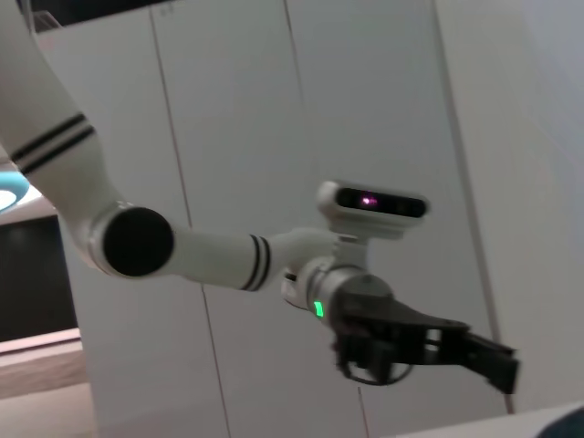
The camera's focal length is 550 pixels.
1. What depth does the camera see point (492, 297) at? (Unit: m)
1.37 m
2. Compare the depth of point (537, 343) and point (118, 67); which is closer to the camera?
point (537, 343)
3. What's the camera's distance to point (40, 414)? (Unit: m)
3.73 m
